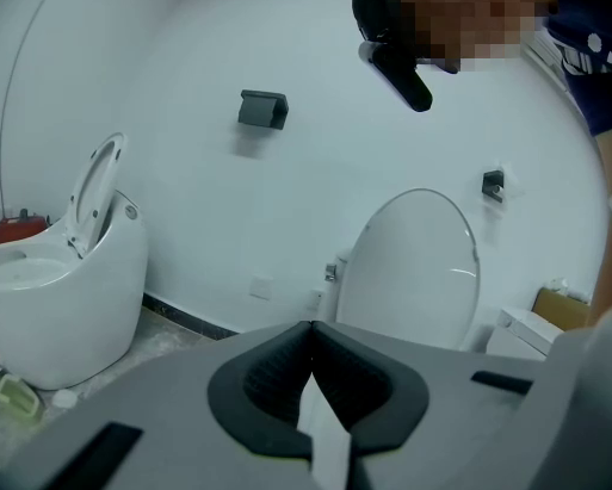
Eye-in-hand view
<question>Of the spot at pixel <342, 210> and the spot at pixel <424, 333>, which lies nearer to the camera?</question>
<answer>spot at pixel <424, 333></answer>
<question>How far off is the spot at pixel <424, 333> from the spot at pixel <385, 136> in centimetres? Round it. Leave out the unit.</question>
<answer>76</answer>
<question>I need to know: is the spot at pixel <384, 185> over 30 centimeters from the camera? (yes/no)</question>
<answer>Yes</answer>
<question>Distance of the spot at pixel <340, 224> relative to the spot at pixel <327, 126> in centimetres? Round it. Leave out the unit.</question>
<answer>43</answer>
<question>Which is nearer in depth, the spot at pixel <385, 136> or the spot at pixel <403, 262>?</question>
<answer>spot at pixel <403, 262></answer>
